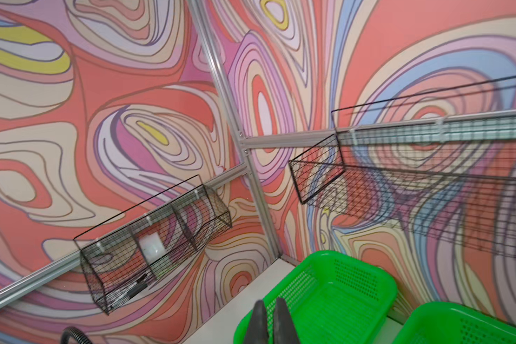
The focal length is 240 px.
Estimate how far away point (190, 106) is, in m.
0.766
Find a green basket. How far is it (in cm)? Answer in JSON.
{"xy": [339, 293], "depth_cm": 69.6}
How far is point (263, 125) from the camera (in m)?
0.766
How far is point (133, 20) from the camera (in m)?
0.662
